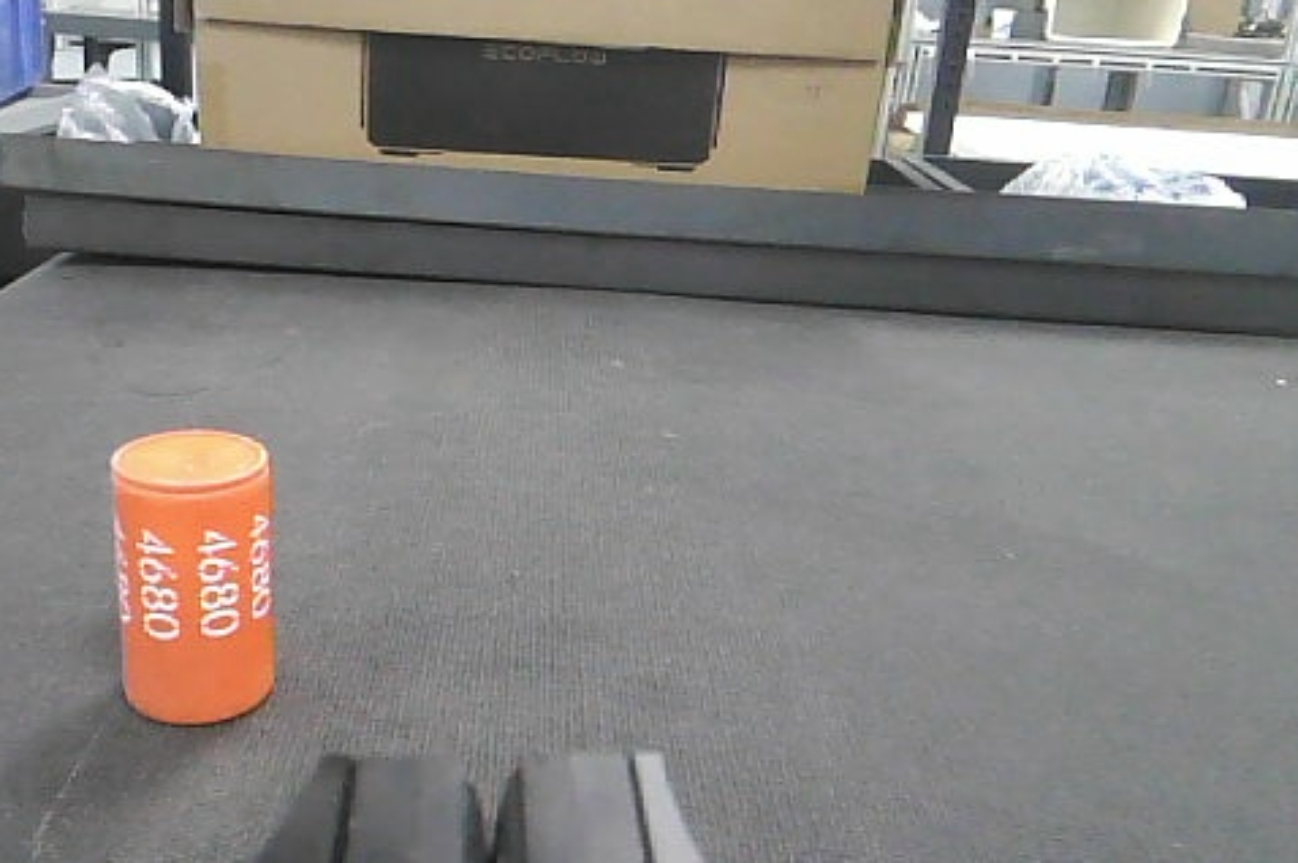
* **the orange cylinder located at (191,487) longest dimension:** 8.8 centimetres.
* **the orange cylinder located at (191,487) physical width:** 4.4 centimetres.
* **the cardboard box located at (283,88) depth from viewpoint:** 90.3 centimetres.
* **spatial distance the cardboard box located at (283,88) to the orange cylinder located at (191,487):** 58.9 centimetres.
